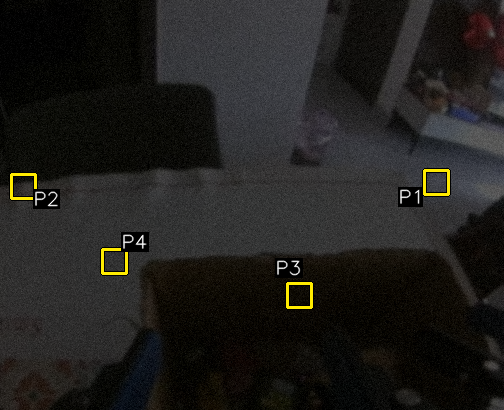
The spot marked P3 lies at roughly 9.5 inches from the camera.
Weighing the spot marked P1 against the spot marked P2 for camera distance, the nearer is the spot marked P2.
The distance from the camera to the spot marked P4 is 14.3 inches.
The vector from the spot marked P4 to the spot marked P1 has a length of 83.6 inches.
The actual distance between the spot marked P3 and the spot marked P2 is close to 18.2 inches.
